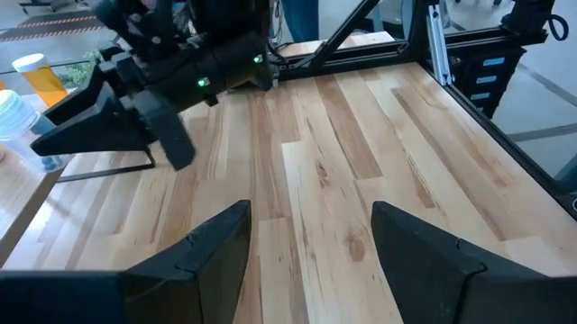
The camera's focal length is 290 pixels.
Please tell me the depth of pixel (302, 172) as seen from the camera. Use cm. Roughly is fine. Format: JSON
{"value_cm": 42}
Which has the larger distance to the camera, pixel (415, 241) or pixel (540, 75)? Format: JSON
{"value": "pixel (540, 75)"}
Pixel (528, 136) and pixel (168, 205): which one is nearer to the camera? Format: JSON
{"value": "pixel (168, 205)"}
